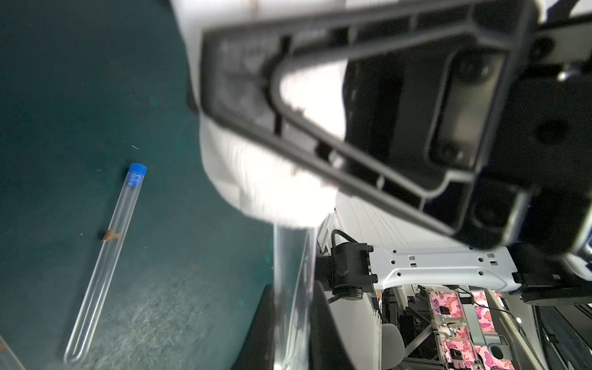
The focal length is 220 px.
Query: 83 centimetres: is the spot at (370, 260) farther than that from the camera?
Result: nope
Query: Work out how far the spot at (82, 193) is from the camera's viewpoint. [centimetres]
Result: It's roughly 18.8 centimetres from the lens.
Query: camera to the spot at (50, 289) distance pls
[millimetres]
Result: The spot at (50, 289) sits about 161 millimetres away.
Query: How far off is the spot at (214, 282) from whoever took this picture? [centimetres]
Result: 28.2 centimetres.
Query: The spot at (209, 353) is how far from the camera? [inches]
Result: Roughly 10.1 inches from the viewpoint.
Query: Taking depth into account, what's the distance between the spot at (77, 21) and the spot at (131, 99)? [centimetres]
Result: Around 8.1 centimetres.
